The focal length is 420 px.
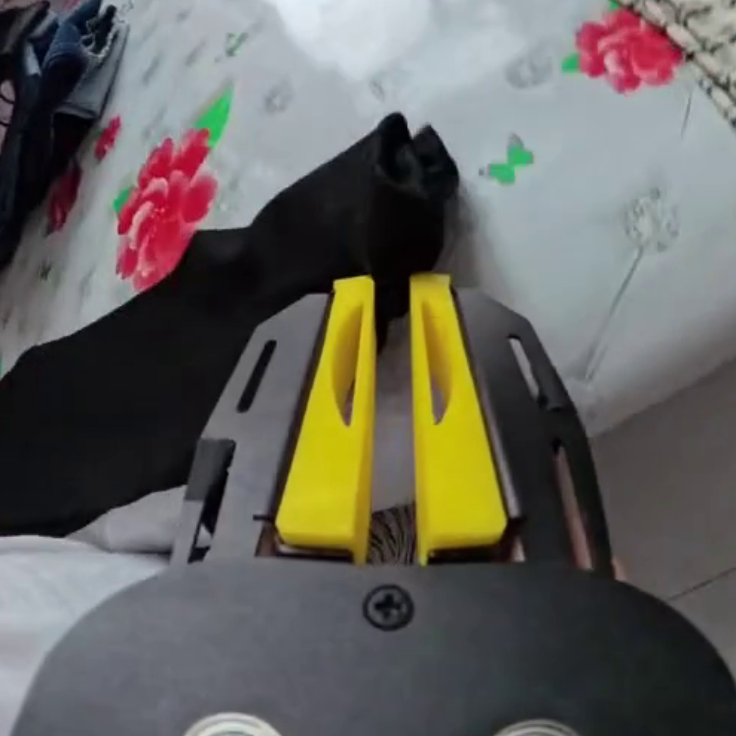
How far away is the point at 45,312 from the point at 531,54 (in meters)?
0.834

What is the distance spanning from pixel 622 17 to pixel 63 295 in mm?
832

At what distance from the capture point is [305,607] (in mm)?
52

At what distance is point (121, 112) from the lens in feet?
1.813

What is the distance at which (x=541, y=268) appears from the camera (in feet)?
0.832

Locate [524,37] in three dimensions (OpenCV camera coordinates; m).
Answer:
(0.129, -0.261, 0.251)

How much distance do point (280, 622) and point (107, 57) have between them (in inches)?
37.27

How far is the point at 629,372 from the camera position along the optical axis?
0.779 feet

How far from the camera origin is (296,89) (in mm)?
355

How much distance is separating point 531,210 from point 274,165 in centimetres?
24.9

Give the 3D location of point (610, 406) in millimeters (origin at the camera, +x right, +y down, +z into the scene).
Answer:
(159, 31, 249)

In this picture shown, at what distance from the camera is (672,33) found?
0.182 meters

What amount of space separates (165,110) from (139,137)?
0.068 m

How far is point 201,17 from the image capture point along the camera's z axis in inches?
18.13

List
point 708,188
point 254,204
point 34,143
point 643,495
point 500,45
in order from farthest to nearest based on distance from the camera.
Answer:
1. point 643,495
2. point 34,143
3. point 254,204
4. point 500,45
5. point 708,188

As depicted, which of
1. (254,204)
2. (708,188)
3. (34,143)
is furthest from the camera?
(34,143)

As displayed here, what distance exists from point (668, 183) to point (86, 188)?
31.92 inches

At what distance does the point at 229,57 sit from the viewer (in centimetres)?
41.5

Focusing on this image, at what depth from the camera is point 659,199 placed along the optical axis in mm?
213

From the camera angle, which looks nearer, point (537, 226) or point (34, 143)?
point (537, 226)

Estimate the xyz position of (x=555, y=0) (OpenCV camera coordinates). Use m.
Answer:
(0.160, -0.297, 0.234)

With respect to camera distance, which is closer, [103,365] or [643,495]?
[103,365]
